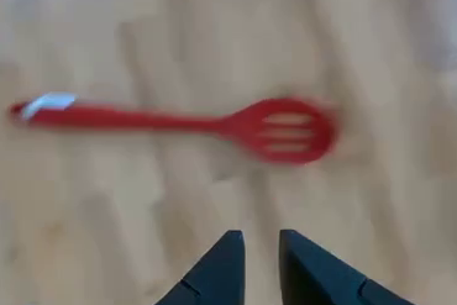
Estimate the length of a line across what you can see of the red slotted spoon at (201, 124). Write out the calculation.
Actual span ≈ 26.7 cm
Edges: (11, 110), (336, 134)
Span in pixels = √((336 − 11)² + (134 − 110)²) = 326 px
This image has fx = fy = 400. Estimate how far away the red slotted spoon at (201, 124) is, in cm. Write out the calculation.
Distance from the camera = focal length × actual span / span in pixels = 400 × 26.7 / 326 = 32.8 cm
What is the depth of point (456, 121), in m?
0.359
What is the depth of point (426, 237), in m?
0.354
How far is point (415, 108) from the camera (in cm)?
35.7
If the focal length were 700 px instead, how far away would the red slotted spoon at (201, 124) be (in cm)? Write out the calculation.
Distance from the camera = focal length × actual span / span in pixels = 700 × 26.7 / 326 = 57.3 cm
